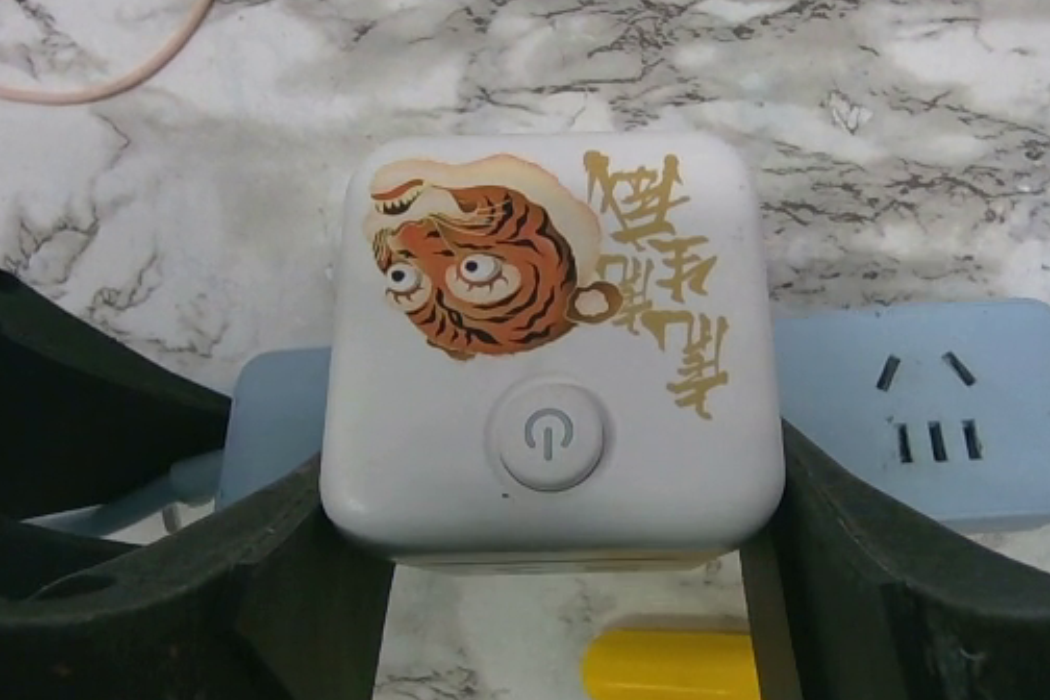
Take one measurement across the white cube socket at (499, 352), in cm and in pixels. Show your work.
True size ≈ 5.5 cm
Endpoints: (333, 357), (772, 346)
Size in pixels = √((772 − 333)² + (357 − 346)²) = 439 px
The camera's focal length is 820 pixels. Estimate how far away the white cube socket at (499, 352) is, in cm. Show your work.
Depth = focal length × true size ÷ size in pixels = 820 × 5.5 ÷ 439 = 10.3 cm
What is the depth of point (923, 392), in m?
0.151
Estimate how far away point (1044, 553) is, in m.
0.186
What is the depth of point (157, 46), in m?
0.241
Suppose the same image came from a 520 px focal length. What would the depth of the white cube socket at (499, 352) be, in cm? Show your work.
Depth = focal length × true size ÷ size in pixels = 520 × 5.5 ÷ 439 = 6.5 cm
